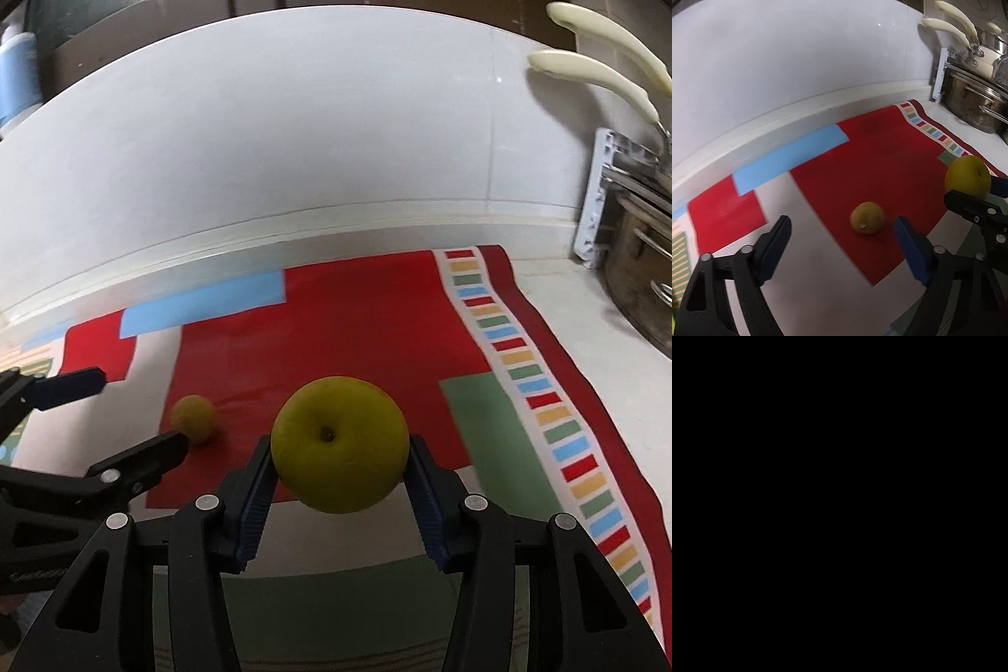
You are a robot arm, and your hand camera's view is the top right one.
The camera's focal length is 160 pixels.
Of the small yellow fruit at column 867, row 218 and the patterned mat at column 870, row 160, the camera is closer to the small yellow fruit.
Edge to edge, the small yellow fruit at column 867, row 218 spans 3.1 centimeters.
